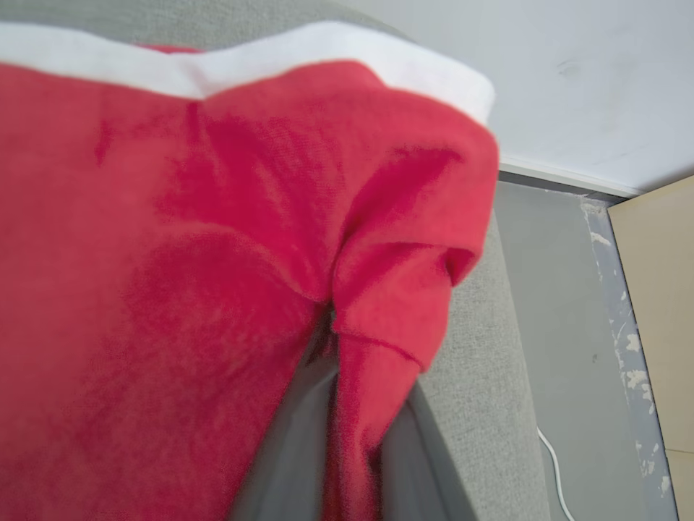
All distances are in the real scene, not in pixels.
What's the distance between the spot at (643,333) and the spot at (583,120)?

approximately 566 mm

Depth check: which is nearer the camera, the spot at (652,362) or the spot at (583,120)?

the spot at (583,120)

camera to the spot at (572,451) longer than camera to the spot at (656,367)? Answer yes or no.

no

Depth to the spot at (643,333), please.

approximately 788 mm

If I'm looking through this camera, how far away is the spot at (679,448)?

approximately 710 mm

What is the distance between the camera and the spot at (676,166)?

approximately 691 mm

